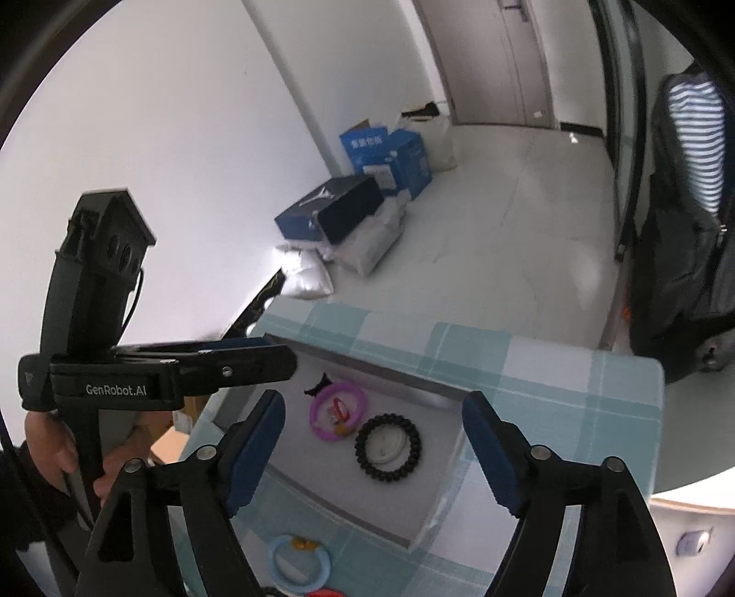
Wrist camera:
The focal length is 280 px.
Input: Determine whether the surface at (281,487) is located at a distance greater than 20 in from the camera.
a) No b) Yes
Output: a)
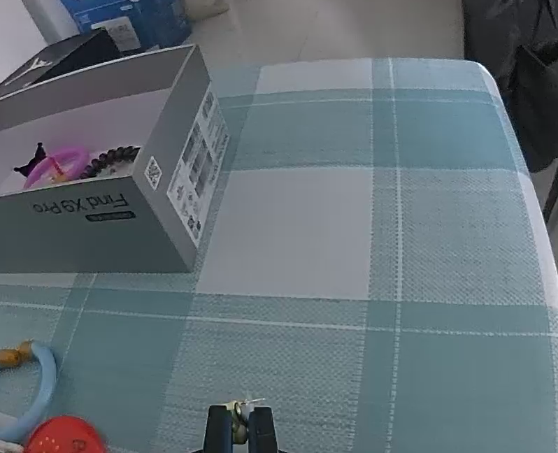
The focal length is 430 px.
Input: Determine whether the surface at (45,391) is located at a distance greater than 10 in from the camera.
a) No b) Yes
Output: a)
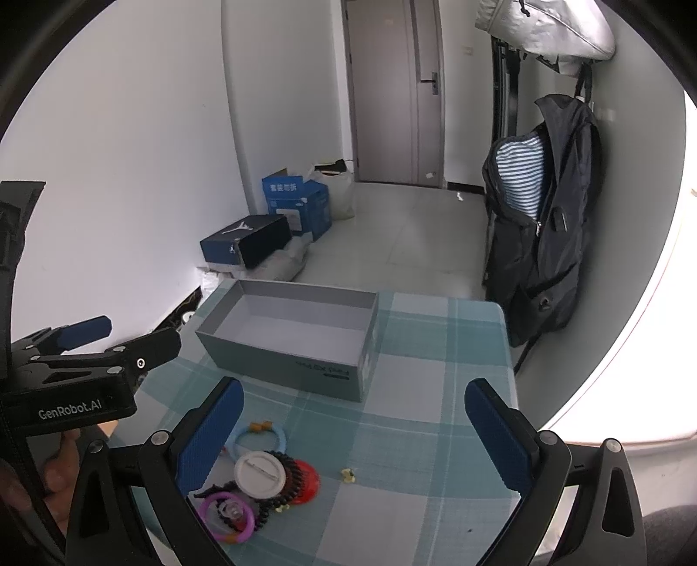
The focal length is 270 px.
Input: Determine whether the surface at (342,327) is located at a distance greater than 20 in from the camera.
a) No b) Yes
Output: a)
